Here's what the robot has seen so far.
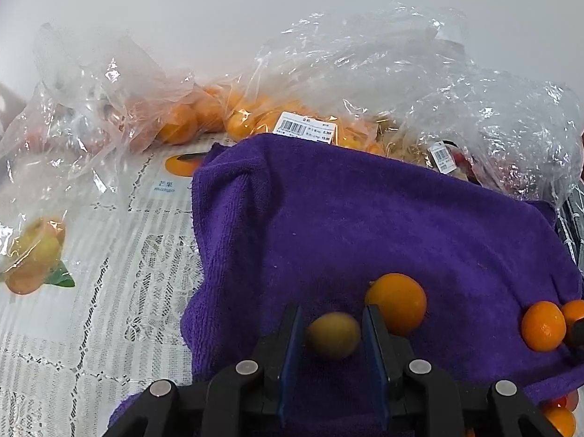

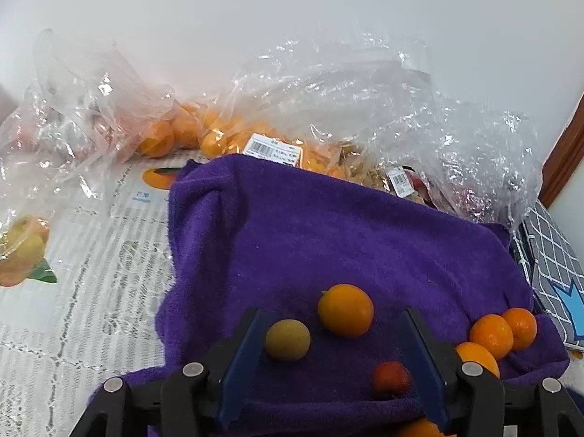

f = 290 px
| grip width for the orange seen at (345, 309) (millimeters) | 34 |
